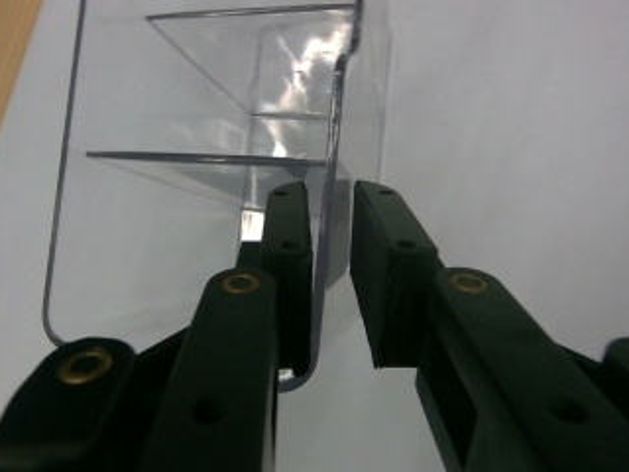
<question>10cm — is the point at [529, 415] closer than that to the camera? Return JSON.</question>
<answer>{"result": true}</answer>
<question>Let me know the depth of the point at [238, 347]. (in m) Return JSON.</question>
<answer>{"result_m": 0.060}</answer>
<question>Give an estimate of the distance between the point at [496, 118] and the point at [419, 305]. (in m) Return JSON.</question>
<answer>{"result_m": 0.122}</answer>
